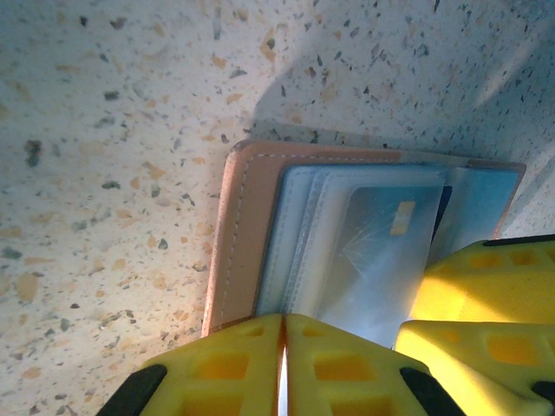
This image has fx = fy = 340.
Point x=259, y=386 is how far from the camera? ~5.8 cm.
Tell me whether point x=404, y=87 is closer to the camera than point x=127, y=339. No.
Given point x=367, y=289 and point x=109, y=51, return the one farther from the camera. Point x=367, y=289.
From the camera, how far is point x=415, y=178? ~10.4 cm.
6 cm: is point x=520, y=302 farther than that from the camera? Yes.
